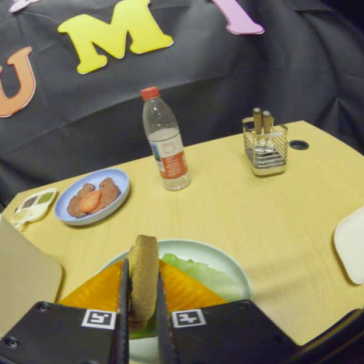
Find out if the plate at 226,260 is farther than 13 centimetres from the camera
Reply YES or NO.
YES.
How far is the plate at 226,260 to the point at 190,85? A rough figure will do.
Approx. 63 centimetres.
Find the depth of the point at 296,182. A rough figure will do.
Approx. 34 centimetres.
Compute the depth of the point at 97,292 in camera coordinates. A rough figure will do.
Approx. 8 centimetres.
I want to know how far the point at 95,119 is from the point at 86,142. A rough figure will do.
Approx. 11 centimetres.
